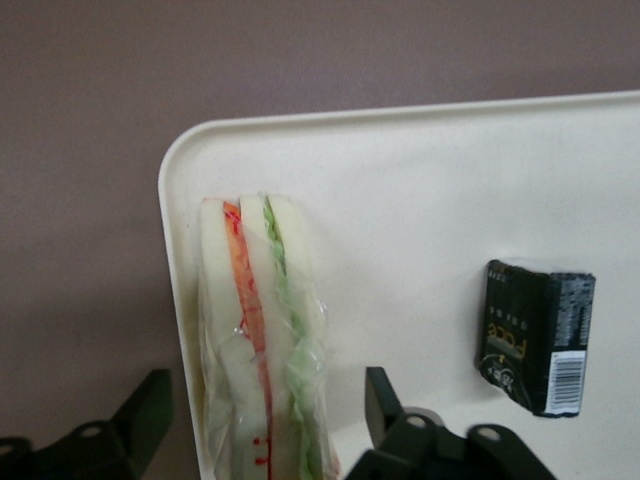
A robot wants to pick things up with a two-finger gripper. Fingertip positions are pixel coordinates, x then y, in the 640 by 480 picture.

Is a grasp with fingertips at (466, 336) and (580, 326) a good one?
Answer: Yes

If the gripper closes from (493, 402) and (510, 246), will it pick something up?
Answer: Yes

